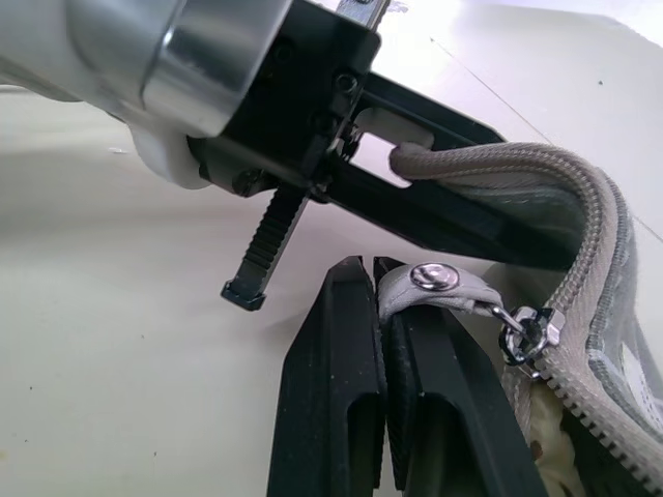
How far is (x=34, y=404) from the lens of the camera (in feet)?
0.39

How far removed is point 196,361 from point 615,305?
11.6cm

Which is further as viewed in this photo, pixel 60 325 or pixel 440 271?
pixel 60 325

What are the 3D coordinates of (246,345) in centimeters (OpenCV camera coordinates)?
(-2.7, 3.3, 14.0)

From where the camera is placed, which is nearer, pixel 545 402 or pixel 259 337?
pixel 545 402

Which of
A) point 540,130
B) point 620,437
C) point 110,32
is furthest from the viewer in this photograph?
point 540,130

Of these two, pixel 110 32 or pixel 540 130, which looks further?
pixel 540 130

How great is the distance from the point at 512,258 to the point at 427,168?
30 millimetres

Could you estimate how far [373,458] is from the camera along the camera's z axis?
2.43 inches

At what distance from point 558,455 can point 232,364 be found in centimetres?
9.7

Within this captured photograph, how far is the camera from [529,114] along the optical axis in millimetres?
343

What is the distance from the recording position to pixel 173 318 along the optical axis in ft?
0.47

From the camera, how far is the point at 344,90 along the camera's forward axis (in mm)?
88

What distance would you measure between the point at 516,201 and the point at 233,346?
98 millimetres

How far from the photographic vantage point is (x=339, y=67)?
0.279 ft

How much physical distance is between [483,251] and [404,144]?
3.5 centimetres

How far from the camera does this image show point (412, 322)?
0.222ft

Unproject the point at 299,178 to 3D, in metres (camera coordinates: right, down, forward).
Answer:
(-0.006, -0.017, 0.098)

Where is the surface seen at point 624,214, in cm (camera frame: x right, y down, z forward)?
(5.7, -0.6, 7.8)

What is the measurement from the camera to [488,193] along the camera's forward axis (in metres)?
0.10

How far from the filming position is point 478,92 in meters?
0.35

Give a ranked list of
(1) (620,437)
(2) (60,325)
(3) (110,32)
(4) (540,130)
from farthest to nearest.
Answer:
1. (4) (540,130)
2. (2) (60,325)
3. (3) (110,32)
4. (1) (620,437)

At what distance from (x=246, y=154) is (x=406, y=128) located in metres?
0.04
